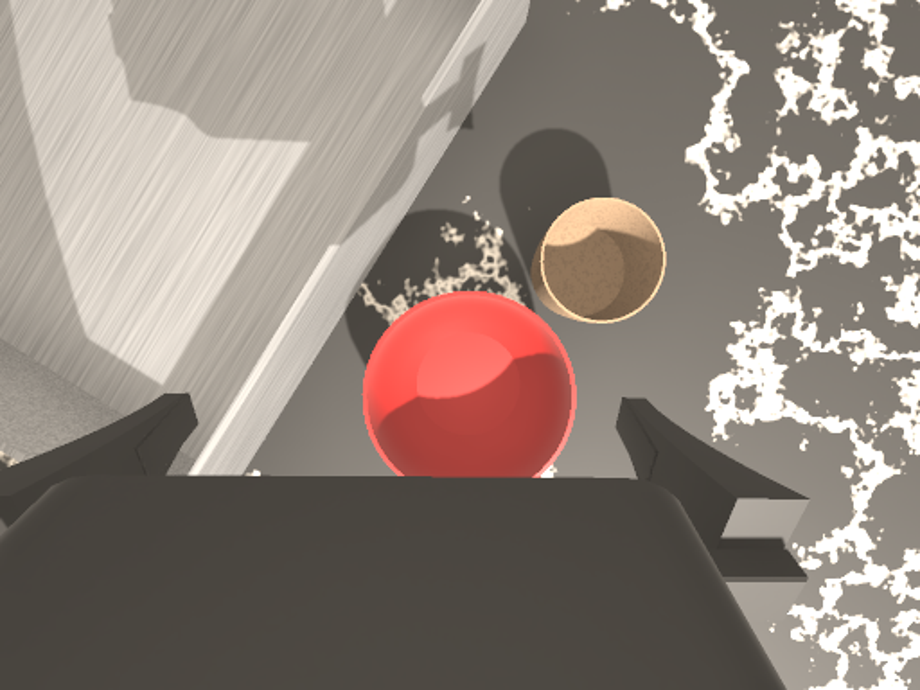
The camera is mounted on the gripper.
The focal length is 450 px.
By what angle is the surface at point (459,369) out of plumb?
about 90 deg
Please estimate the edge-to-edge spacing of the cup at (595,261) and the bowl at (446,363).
about 9 millimeters
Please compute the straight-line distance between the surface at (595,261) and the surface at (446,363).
about 93 millimeters
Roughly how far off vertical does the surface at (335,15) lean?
about 90 deg
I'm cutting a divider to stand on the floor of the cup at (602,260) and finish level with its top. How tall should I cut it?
about 40 millimeters
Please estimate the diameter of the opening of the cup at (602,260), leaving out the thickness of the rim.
about 51 millimeters
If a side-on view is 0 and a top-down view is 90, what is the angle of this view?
about 87 deg
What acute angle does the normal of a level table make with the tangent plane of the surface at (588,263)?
about 90 deg
